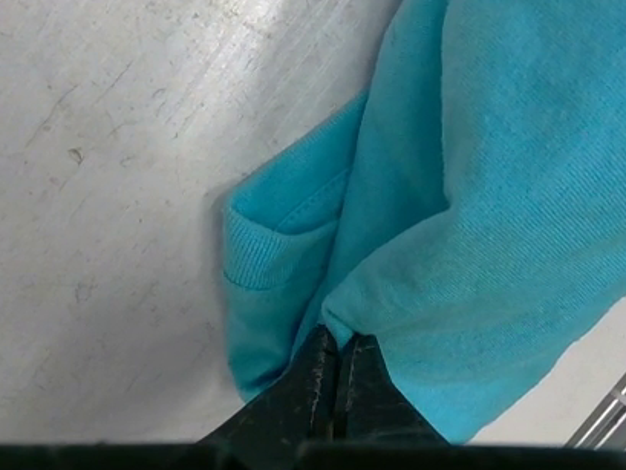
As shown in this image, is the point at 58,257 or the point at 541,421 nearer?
the point at 58,257

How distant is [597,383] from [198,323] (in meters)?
0.19

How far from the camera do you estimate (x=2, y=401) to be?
0.475 feet

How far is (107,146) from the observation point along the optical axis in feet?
0.43

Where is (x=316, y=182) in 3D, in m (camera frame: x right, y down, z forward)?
(0.001, -0.013, 0.151)

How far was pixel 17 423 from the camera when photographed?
149 millimetres

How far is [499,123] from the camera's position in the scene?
0.10 m

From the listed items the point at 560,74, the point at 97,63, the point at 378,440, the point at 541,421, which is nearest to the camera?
the point at 378,440

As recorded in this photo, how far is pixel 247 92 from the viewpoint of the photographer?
140 mm

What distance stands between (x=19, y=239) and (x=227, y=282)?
0.04 metres

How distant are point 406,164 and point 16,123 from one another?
0.258 feet

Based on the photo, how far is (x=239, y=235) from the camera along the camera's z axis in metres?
0.14

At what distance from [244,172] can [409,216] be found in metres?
0.04

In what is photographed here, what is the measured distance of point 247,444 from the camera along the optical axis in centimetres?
7.8

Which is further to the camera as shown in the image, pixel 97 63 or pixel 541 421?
pixel 541 421

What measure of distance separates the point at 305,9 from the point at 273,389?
84 millimetres

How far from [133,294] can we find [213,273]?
0.02 m

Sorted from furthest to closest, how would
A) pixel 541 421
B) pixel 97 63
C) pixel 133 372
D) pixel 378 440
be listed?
pixel 541 421, pixel 133 372, pixel 97 63, pixel 378 440

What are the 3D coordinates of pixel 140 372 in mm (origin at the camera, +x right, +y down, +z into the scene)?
(-44, 36, 157)

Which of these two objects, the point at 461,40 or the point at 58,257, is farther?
the point at 58,257

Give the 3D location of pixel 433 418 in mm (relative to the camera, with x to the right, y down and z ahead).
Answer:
(31, 48, 151)

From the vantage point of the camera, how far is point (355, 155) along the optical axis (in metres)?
0.15

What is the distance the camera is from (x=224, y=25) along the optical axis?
0.432ft
